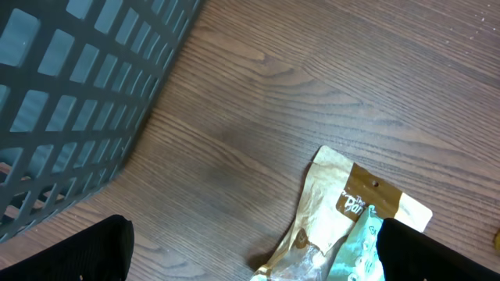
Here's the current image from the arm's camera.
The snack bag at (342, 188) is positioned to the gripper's right.
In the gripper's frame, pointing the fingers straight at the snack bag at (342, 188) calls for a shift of 4.1 inches right and 4.1 inches down.
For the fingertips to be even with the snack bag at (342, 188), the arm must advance 6.5 inches.
